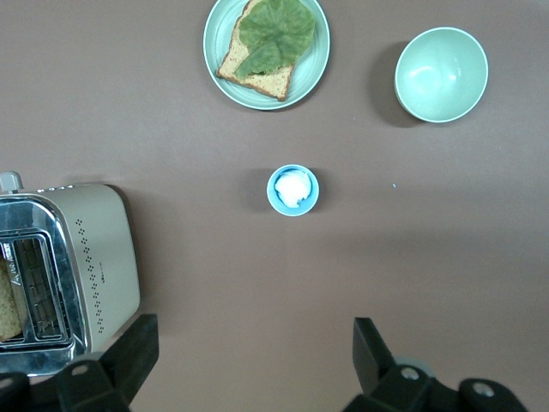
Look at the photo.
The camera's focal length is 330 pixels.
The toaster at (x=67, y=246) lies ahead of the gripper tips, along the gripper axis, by 27 cm.
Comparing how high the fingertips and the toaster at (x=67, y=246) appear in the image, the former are lower.
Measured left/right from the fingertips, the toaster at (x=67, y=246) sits 26 cm to the left.
